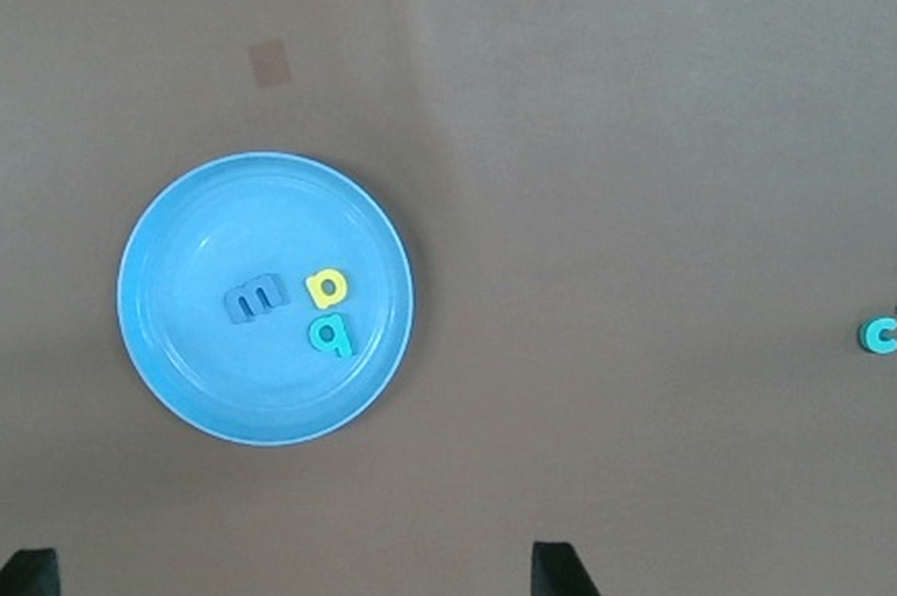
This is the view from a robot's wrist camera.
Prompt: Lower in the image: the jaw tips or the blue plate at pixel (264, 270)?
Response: The jaw tips are lower in the image.

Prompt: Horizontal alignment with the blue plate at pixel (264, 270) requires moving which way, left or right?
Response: The answer is left.

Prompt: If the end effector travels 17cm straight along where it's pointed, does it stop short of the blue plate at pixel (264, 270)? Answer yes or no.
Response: yes

